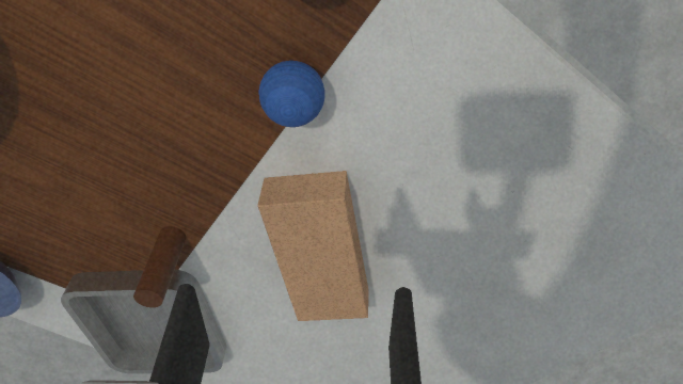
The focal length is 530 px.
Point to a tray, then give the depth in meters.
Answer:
(130,322), 0.526 meters

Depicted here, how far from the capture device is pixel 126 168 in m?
0.395

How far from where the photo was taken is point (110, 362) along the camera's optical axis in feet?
1.775

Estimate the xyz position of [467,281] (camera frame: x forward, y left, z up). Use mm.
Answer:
(464, -110, -78)

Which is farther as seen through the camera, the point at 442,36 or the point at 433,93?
the point at 433,93

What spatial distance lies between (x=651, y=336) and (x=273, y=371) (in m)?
1.758

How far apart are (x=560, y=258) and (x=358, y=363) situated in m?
0.240

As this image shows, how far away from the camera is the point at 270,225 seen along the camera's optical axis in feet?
1.261

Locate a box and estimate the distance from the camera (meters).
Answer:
[316,244], 0.396 meters

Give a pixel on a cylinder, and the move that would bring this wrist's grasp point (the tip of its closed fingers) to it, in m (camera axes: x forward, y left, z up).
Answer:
(160, 267), offset (0.285, 0.127, -0.029)

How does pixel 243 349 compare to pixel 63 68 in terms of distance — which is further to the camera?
pixel 243 349

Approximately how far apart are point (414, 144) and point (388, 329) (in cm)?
22.3

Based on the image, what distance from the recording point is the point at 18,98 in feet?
1.177

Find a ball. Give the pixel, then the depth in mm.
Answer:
(291, 93), 303 mm

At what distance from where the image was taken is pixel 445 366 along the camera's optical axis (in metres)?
0.558

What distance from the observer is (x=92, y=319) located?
512mm

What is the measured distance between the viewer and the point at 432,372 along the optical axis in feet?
1.864

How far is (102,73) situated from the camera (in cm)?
34.2

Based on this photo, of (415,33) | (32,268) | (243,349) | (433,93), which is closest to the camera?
(415,33)

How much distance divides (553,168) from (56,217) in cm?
38.8

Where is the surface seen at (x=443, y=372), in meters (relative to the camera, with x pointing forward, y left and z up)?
(0.567, -0.108, -0.192)
